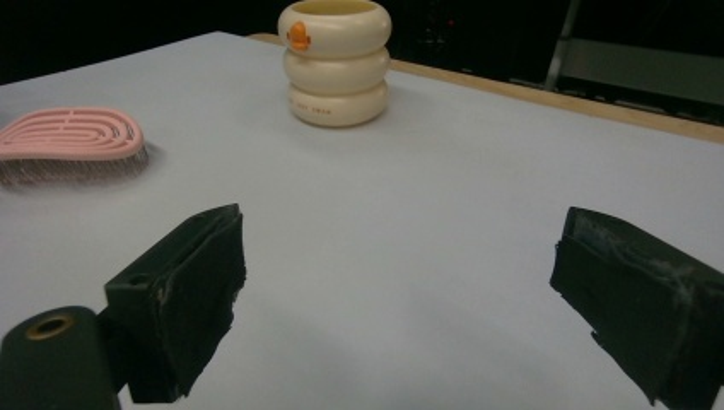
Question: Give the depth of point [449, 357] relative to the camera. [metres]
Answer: Roughly 0.174 metres.

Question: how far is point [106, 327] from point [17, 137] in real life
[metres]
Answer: It comes to 0.304 metres.

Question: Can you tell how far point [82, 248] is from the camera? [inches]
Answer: The depth is 9.1 inches.

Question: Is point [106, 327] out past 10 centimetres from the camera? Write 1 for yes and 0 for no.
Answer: 0

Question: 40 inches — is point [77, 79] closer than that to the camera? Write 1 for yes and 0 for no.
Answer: 1

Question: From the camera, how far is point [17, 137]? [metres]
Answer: It's 0.270 metres away.

